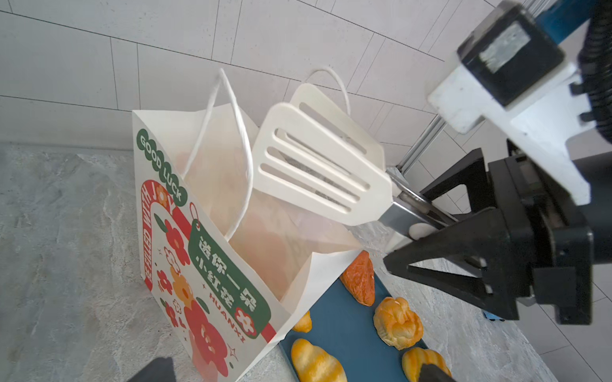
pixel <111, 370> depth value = 11.8 in
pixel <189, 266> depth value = 9.6 in
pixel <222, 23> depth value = 19.5 in
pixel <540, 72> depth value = 4.9 in
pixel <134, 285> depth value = 14.8 in
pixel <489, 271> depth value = 5.8 in
